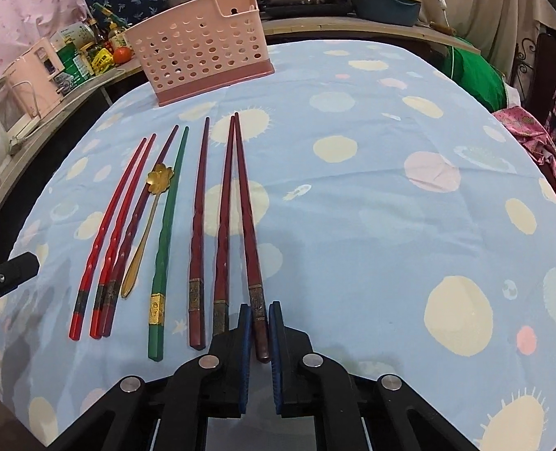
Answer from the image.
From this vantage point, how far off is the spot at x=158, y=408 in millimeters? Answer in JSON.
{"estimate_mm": 55}
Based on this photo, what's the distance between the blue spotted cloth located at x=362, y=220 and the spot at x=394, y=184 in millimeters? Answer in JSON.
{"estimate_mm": 41}
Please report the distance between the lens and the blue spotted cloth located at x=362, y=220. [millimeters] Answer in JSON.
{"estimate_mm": 149}
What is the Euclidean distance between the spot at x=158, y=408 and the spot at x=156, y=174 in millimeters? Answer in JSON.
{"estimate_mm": 187}
